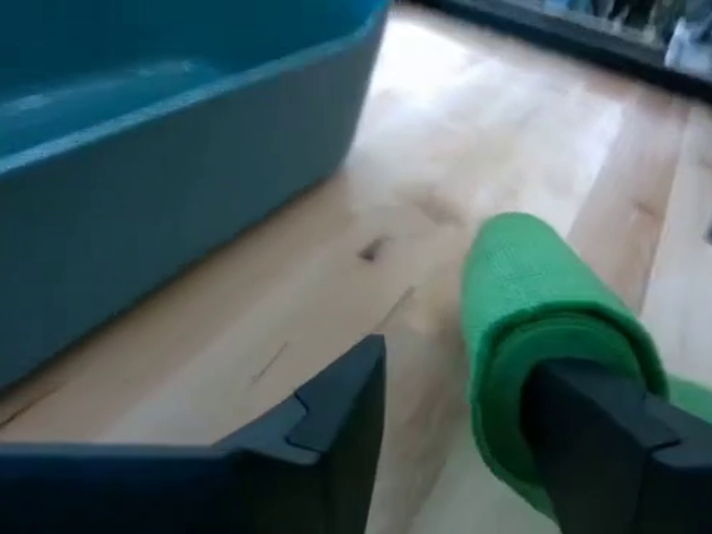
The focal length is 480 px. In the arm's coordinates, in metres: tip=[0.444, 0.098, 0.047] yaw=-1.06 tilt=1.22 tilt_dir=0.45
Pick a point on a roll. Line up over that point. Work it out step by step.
Roll: pixel (548, 321)
Where the gripper would land: (404, 470)
Gap right in the picture: about 0.015 m
Gap up in the picture: about -0.007 m (measured in the arm's xy plane; from this camera angle, the point appears above the landing spot)
Picture right, in the arm's axes = (cos(yaw), sin(yaw)) = (cos(-1.06), sin(-1.06)) = (0.489, -0.872)
Picture up, in the arm's axes = (-sin(yaw), cos(yaw)) = (0.872, 0.489)
Move = gap right * picture right + gap up * picture up = 0.015 * (0.489, -0.872) + (-0.007) * (0.872, 0.489) = (0.001, -0.017) m
New position = tip + move = (0.444, 0.098) + (0.001, -0.017) = (0.445, 0.081) m
Distance to move = sqrt(0.001^2 + (-0.017)^2) = 0.017 m
Already lined up (within 0.02 m)? 0.017 < 0.02, so yes
